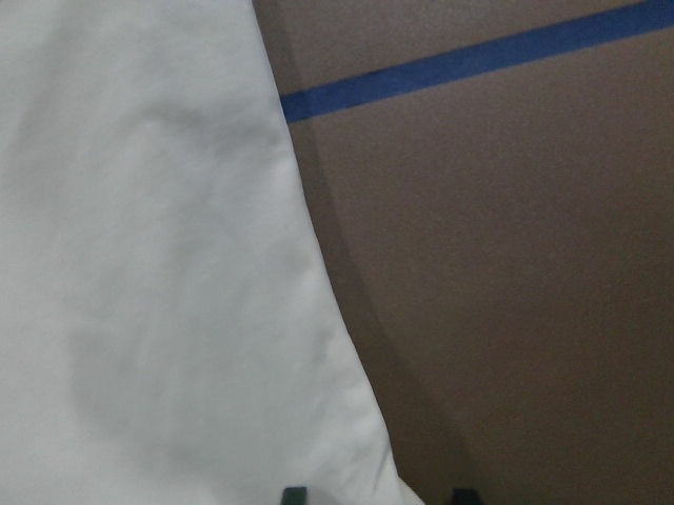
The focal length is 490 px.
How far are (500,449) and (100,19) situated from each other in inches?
7.82

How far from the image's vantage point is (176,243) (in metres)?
0.165

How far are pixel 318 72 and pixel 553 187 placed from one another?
86mm

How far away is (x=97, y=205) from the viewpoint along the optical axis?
0.546ft

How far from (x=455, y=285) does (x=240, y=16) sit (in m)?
0.115

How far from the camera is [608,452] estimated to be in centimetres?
15.3

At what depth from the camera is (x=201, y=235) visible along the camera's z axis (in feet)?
0.540

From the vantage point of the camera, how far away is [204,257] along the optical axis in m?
0.164

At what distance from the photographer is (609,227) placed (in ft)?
0.504

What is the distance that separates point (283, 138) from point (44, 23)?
97mm

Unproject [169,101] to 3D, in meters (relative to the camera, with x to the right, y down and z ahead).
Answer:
(-0.057, -0.051, 0.165)

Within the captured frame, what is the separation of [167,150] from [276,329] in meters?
0.071

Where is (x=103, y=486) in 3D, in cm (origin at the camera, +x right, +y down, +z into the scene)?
(-8.0, 8.0, 16.5)

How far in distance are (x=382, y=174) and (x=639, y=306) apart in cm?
9.1

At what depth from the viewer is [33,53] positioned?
0.564 feet

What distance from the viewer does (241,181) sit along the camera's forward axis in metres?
0.163

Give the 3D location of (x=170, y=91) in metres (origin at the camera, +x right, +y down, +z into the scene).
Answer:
(-0.057, -0.054, 0.165)

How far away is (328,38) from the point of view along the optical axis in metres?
0.165
